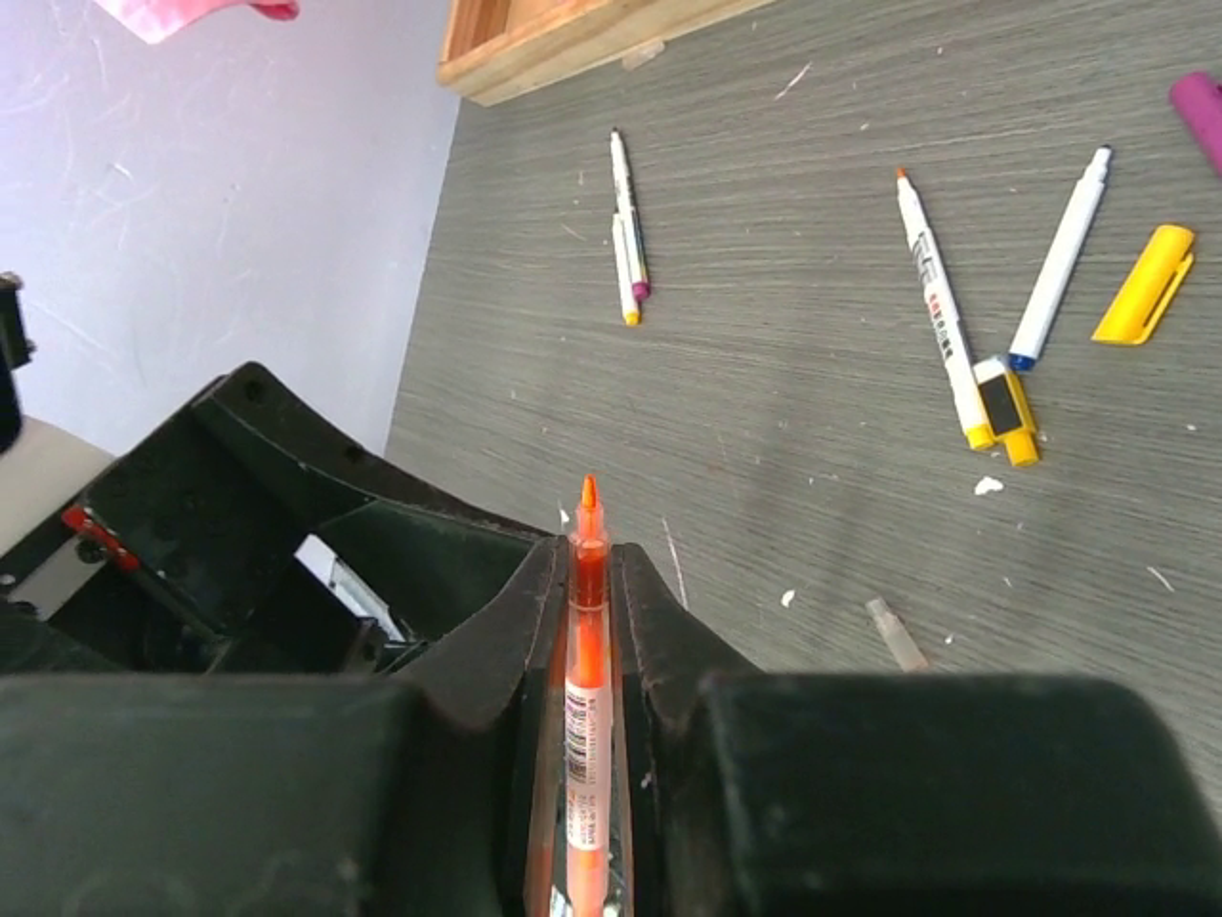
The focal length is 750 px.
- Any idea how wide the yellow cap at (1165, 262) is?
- 1.5 cm
